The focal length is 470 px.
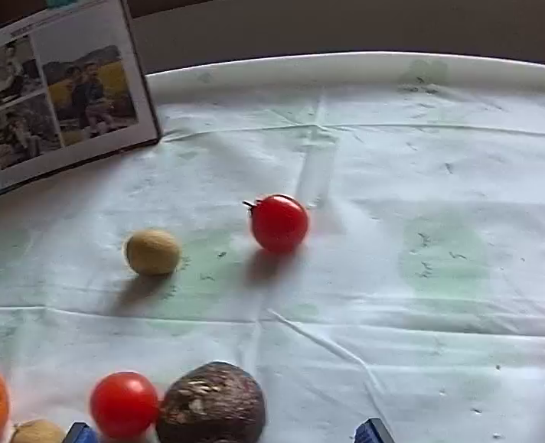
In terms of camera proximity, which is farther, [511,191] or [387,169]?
[387,169]

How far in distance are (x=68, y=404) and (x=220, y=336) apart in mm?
74

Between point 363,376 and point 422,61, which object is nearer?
point 363,376

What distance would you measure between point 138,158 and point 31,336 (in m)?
0.180

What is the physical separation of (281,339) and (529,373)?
0.339 feet

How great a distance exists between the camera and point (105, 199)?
1.026ft

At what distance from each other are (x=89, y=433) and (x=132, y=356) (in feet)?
0.312

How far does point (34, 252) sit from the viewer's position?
27.8 centimetres

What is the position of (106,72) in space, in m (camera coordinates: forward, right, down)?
(0.357, -0.131, -0.127)

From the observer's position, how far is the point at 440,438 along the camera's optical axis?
141 millimetres

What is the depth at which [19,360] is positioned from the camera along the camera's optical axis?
0.202 metres

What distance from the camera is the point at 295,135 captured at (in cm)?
33.9

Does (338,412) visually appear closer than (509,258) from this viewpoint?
Yes

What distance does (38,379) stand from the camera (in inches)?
7.48

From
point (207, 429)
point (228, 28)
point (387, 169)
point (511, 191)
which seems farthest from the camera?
point (228, 28)

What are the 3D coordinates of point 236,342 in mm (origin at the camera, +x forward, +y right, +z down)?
(193, -15, 51)

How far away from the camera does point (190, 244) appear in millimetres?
255

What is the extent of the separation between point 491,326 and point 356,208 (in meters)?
0.103

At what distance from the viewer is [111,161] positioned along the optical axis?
36.4 centimetres

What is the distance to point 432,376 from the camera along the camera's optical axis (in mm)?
163

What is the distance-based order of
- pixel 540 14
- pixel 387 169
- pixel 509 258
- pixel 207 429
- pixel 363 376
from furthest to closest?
pixel 540 14 → pixel 387 169 → pixel 509 258 → pixel 363 376 → pixel 207 429

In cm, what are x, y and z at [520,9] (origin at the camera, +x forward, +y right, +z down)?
(57.0, 36.3, -32.4)
